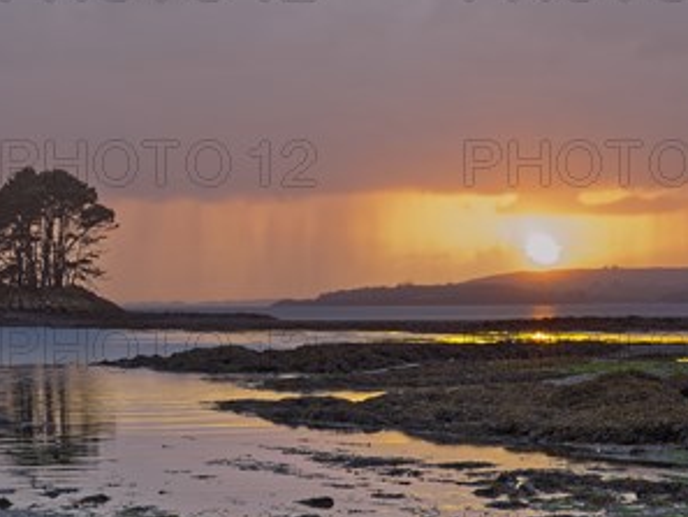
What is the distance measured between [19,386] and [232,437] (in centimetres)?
3143

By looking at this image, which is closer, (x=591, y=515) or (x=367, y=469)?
(x=591, y=515)

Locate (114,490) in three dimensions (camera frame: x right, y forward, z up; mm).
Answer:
(-5179, 30792, -5244)

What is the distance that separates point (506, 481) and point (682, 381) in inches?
878

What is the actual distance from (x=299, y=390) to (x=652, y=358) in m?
26.3

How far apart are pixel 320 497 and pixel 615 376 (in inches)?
922

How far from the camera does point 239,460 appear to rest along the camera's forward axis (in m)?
36.5

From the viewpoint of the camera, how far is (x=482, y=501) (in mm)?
28243

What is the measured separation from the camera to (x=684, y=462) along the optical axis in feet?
115

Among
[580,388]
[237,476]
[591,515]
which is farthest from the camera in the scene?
[580,388]

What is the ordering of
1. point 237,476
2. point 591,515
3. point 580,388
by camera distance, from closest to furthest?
point 591,515, point 237,476, point 580,388

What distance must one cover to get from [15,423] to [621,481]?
25.5m

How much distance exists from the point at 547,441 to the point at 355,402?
13.8m

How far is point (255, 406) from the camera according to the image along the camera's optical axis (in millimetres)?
53803

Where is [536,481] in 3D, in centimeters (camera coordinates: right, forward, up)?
(421, 3076, -490)

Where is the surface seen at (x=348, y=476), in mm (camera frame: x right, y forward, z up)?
(103, 32810, -5177)

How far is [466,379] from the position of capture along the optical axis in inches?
2662

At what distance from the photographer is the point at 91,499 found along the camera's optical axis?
94.8ft

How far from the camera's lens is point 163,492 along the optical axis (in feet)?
99.8

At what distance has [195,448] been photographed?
1574 inches

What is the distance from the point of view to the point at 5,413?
53.2m

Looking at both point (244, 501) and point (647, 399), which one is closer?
point (244, 501)
